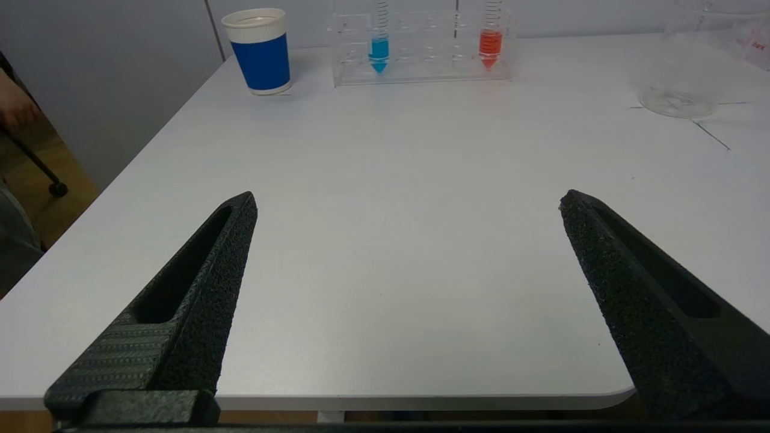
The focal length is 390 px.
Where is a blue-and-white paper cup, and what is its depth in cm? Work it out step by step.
Location: (255, 26)
Edges: (235, 53), (287, 49)
Apparent size = sqrt((287 - 235)**2 + (53 - 49)**2) = 52 px
Physical size ~ 6.6 cm
Depth = focal length * physical size / apparent size = 390 * 6.6 / 52 = 49.5 cm
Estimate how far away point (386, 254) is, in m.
0.291
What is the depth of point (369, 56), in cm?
53.1
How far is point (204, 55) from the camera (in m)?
0.705
